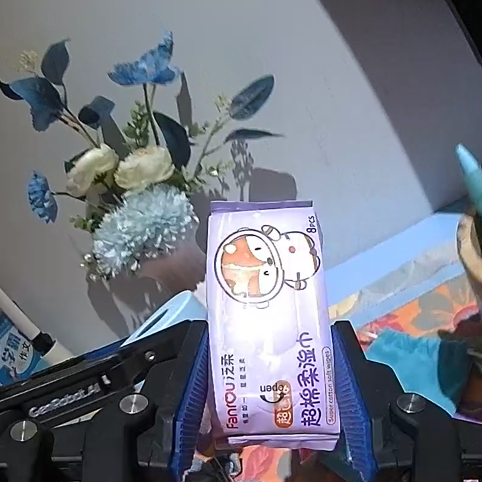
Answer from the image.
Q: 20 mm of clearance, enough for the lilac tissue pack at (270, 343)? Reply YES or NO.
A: NO.
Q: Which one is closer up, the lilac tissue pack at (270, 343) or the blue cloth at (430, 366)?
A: The lilac tissue pack is the nearer one.
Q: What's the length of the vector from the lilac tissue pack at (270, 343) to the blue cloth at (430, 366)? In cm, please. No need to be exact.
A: About 18 cm.
